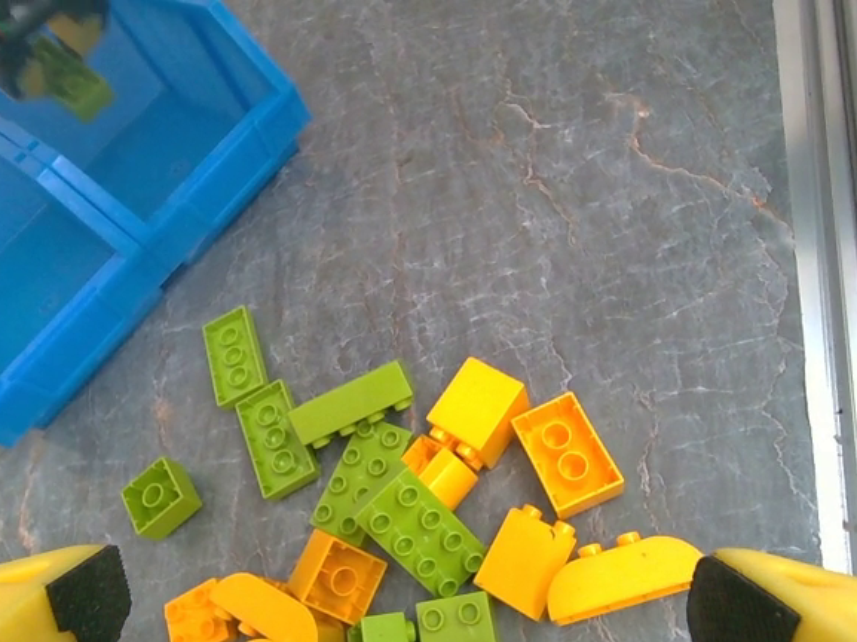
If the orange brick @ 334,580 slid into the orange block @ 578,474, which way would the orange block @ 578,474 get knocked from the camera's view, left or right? right
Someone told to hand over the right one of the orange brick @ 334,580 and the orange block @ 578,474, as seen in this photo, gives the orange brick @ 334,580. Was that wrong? yes
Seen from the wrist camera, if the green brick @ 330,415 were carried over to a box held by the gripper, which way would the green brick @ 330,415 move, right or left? right
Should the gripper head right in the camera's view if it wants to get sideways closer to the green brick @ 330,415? no
